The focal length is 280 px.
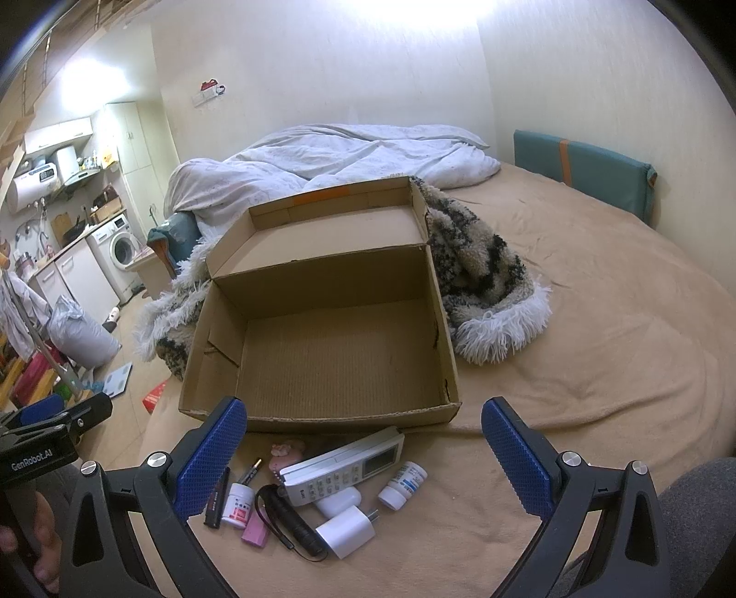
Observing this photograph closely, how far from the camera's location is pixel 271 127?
1384 millimetres

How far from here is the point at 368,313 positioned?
15.52 inches

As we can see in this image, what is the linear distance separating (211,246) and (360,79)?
5.252ft

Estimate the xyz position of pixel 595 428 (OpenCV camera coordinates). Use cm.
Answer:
(25.8, 12.3, 22.3)

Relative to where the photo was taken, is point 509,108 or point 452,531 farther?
point 509,108

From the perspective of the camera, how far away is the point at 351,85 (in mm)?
1277

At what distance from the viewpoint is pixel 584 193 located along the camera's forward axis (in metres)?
0.858

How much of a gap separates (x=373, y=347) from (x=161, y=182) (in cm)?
378.4

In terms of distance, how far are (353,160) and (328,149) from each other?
0.255 metres

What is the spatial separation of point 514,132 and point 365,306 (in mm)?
1527

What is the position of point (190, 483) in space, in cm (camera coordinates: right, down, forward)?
(-5.1, 4.8, 6.0)

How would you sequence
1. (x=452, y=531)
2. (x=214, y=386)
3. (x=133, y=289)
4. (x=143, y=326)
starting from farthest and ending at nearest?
(x=133, y=289) > (x=143, y=326) > (x=214, y=386) > (x=452, y=531)

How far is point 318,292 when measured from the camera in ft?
1.230

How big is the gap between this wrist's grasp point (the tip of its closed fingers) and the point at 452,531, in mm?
187

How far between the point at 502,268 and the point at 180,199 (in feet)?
2.610

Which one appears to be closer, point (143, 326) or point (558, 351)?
point (558, 351)

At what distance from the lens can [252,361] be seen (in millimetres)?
384

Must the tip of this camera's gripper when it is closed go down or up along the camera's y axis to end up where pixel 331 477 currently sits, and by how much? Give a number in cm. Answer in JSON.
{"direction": "down", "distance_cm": 10.3}

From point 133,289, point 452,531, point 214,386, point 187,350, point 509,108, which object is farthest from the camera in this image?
point 133,289

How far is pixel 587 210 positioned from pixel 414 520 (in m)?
1.033

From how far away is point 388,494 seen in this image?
0.733 ft

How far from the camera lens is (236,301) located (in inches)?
14.92

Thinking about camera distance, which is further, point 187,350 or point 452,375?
point 187,350

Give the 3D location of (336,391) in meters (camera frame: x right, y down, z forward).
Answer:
(-0.037, 0.090, 0.340)

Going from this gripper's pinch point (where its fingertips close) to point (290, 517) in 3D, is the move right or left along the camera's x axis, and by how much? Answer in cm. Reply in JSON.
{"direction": "left", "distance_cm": 7.3}

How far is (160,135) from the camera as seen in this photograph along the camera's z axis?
7.738ft

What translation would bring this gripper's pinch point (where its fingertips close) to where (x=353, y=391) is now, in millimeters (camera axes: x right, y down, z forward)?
(-15, 52, 206)
